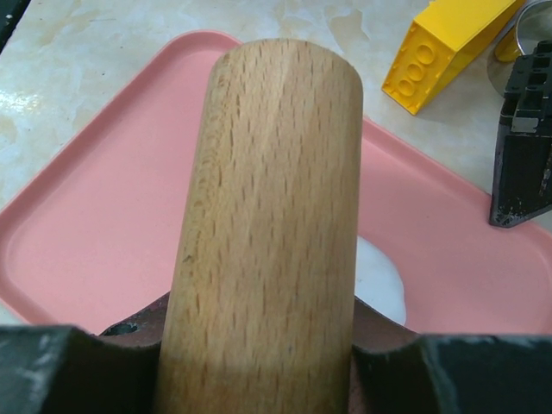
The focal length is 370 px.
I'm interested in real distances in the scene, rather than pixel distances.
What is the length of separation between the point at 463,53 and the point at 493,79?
2.39 inches

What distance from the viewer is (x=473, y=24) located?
211 mm

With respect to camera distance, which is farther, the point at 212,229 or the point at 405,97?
the point at 405,97

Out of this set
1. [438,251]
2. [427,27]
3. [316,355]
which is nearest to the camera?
[316,355]

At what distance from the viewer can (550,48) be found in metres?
0.19

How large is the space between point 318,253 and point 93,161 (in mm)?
226

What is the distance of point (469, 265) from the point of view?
0.23 m

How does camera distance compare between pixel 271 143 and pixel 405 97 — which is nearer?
pixel 271 143

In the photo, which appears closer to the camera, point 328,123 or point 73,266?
point 328,123

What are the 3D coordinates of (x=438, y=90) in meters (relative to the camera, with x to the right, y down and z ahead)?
(0.113, -0.081, 0.260)

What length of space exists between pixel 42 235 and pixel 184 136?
4.22 inches

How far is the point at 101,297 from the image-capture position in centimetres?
21.6

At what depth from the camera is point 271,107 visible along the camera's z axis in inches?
2.61

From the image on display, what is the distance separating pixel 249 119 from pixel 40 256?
0.21 metres

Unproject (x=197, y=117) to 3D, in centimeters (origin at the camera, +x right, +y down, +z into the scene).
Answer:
(-5.4, -6.1, 25.6)

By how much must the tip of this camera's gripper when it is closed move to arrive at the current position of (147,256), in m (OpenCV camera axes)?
(-0.073, 0.009, 0.076)

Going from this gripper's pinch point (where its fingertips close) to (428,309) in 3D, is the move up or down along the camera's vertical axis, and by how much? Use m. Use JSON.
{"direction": "down", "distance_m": 0.040}

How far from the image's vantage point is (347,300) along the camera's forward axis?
62 millimetres

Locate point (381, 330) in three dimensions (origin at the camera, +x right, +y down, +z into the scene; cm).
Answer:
(2.1, 2.5, 7.4)

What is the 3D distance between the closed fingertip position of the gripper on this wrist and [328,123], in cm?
9.0

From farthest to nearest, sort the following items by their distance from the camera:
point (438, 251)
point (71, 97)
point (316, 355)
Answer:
1. point (71, 97)
2. point (438, 251)
3. point (316, 355)

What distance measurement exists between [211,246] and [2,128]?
0.27 metres

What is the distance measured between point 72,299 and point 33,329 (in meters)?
0.21

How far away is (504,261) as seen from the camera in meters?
0.23

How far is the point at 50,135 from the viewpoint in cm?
24.9

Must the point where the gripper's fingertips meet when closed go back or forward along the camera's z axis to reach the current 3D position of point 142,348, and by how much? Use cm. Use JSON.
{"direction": "back", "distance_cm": 9.0}

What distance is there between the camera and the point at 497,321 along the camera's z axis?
8.75 inches
